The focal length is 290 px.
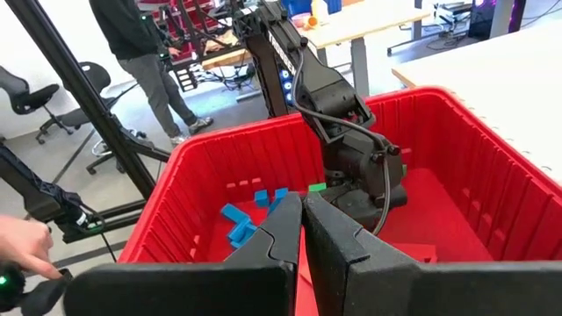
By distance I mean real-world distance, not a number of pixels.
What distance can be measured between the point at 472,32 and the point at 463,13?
0.440 metres

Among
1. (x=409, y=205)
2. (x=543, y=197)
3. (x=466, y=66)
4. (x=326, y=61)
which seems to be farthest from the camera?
(x=326, y=61)

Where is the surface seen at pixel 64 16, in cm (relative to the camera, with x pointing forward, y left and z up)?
(325.0, 248.2, 160.5)

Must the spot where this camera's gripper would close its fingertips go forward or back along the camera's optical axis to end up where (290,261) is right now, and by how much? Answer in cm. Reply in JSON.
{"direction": "back", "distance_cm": 5.0}

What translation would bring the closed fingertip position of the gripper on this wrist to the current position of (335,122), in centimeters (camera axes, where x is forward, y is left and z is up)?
(25.6, -6.0, 6.1)

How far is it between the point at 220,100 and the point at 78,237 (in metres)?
2.738

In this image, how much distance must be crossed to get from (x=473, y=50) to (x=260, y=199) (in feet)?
3.011

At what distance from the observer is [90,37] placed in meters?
3.451

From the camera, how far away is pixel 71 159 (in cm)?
312.3

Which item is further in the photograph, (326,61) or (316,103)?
(326,61)

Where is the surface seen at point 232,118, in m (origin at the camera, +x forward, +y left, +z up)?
(2.893, 0.481, 0.370)

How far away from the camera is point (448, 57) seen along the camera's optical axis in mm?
974

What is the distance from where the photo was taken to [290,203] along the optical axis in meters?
0.093

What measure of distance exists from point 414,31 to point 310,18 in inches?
75.38

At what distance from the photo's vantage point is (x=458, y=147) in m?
0.460

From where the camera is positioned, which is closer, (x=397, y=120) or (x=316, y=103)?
(x=316, y=103)

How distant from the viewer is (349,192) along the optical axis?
404 millimetres

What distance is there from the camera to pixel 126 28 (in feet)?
6.505

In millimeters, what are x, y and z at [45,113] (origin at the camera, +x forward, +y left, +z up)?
(3706, 3084, 548)

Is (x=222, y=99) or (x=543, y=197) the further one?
(x=222, y=99)

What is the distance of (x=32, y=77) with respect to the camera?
3.490m

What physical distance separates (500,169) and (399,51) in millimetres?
3258

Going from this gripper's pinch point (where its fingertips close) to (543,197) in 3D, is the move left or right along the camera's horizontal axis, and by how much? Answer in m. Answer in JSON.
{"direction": "right", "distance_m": 0.282}

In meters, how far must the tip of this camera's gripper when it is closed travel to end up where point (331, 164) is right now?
0.315

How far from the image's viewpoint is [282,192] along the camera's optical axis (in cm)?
57.6

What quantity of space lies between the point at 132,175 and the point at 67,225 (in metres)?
0.264

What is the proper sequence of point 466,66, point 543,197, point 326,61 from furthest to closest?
point 326,61, point 466,66, point 543,197
